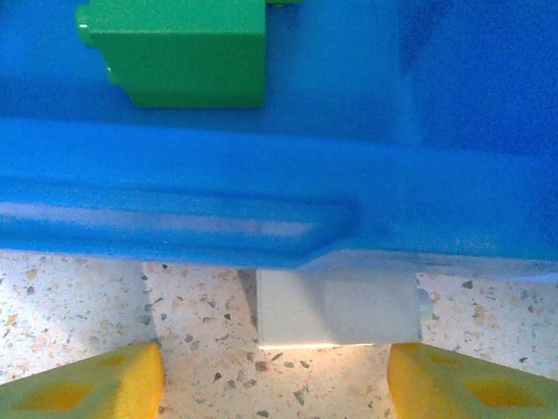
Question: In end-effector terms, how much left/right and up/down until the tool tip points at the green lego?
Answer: 2.3 centimeters to the left and 7.1 centimeters up.

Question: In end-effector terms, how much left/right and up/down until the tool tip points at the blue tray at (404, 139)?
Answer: 3.7 centimeters to the right and 4.9 centimeters up.

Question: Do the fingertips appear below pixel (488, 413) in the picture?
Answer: No.

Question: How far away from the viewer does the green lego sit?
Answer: Close to 8.4 centimeters.

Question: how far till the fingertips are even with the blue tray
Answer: 3.6 centimeters in the pointing direction.

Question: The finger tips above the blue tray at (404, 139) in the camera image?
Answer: No.

